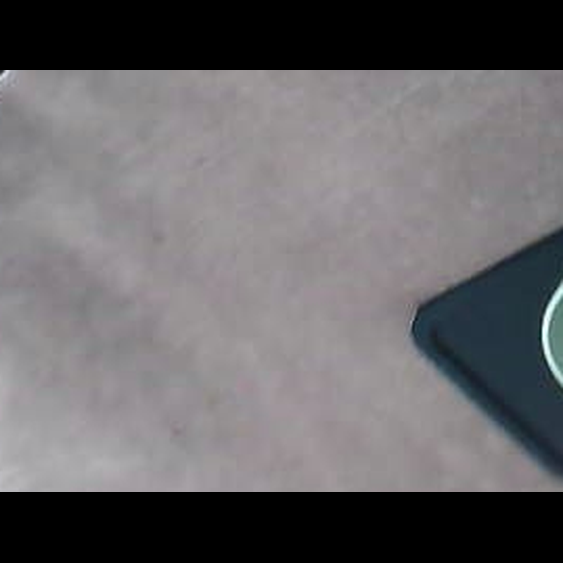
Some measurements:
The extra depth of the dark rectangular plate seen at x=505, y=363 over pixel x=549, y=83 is 4.9 in.
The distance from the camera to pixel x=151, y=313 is 25.2 in.
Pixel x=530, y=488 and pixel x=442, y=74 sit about 12.2 in from each other.
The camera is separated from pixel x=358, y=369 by 23.9 in.
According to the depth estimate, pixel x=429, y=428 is 24.4 in from the camera.
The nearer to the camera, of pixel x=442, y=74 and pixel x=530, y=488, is pixel x=442, y=74.
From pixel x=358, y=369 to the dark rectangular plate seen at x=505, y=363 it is 3.8 in.
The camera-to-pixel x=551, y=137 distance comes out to 17.6 in.
